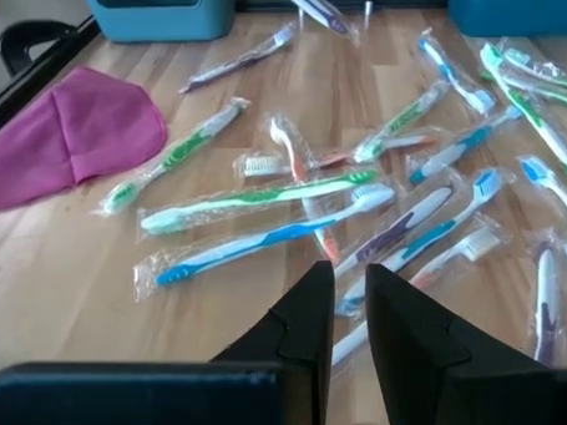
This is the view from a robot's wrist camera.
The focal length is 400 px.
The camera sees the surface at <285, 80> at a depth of 49.3 centimeters.
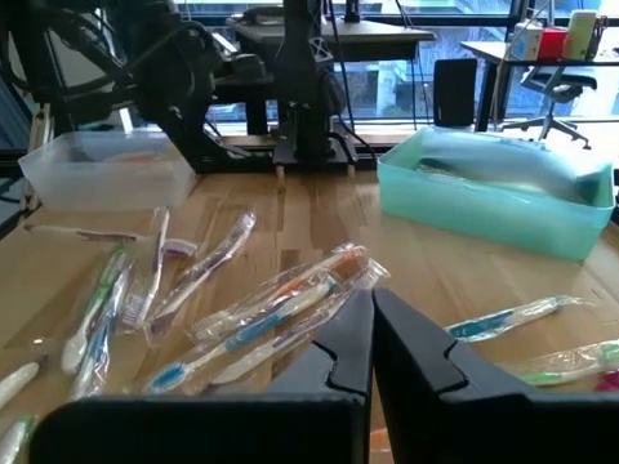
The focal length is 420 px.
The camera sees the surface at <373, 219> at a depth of 50.9 centimeters.
